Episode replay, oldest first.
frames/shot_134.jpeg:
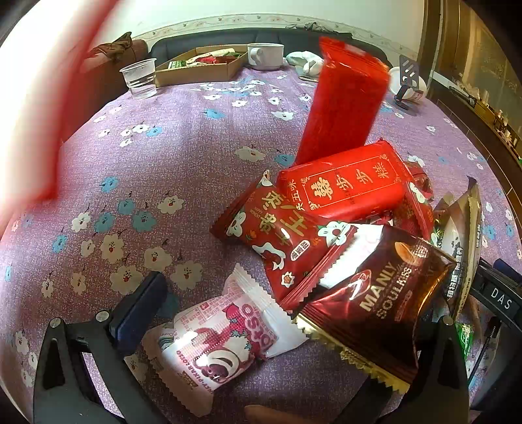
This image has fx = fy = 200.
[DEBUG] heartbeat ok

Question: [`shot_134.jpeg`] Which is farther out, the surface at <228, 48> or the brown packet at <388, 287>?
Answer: The surface at <228, 48>.

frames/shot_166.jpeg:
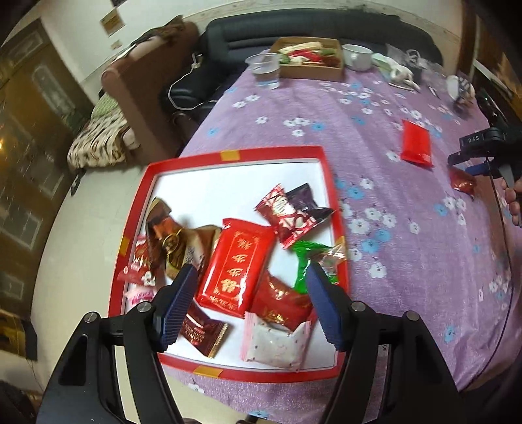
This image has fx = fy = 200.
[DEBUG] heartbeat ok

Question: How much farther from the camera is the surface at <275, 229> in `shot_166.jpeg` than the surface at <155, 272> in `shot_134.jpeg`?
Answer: 10.9 centimeters.

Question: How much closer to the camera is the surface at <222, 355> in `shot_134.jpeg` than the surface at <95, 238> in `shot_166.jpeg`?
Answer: 125.0 centimeters.

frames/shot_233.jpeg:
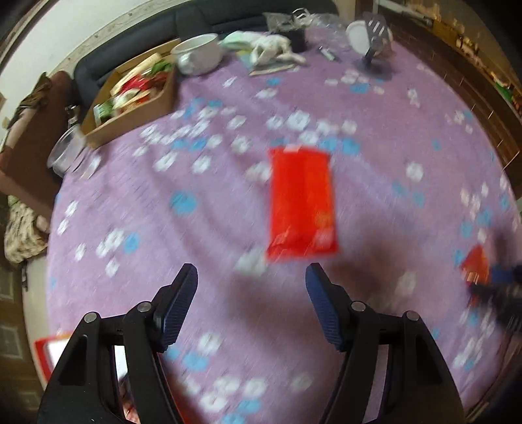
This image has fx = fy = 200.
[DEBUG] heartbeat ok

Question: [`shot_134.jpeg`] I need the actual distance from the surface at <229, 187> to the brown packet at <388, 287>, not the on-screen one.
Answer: 12.8 centimeters.

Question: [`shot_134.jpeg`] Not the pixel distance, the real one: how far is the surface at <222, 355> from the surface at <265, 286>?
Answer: 4.8 centimeters.

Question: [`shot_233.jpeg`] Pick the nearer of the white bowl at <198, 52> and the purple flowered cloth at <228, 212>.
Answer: The purple flowered cloth.

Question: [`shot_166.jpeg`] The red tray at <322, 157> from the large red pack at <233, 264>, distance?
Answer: 17.2 centimeters.

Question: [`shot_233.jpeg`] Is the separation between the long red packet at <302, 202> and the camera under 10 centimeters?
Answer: No.

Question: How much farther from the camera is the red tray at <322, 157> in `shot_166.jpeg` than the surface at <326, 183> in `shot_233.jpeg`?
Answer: 7.1 centimeters.

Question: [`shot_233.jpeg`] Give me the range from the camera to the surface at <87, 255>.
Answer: 19.6 centimeters.

